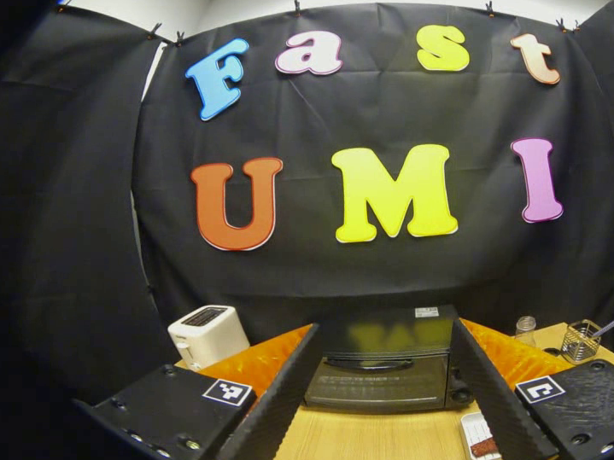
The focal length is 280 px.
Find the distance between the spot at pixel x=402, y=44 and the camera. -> around 65.4 cm
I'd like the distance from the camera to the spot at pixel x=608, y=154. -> around 41.9 cm
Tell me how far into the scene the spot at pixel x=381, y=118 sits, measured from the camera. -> around 68.5 cm
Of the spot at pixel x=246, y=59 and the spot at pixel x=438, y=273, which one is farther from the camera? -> the spot at pixel x=246, y=59
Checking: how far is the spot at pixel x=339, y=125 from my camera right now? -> around 71.3 cm
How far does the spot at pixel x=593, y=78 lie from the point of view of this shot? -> around 39.8 cm
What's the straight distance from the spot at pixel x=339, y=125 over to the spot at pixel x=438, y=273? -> around 53.3 cm
